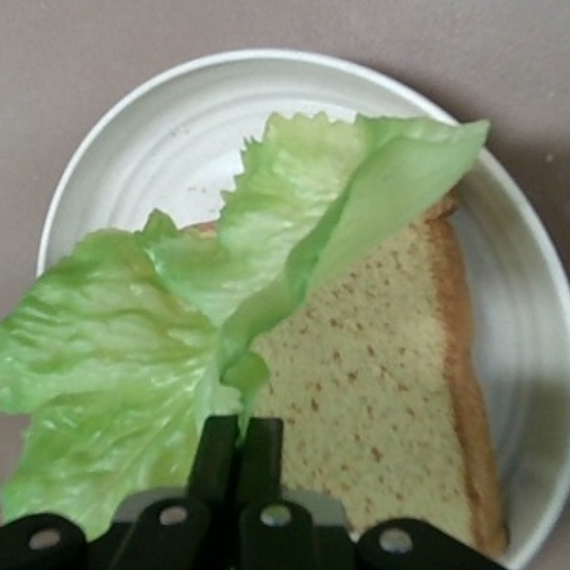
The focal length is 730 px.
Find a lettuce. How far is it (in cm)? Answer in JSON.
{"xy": [125, 344], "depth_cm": 16.5}
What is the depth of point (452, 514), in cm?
21.9
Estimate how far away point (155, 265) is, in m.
0.164
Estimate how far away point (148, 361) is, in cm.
16.3
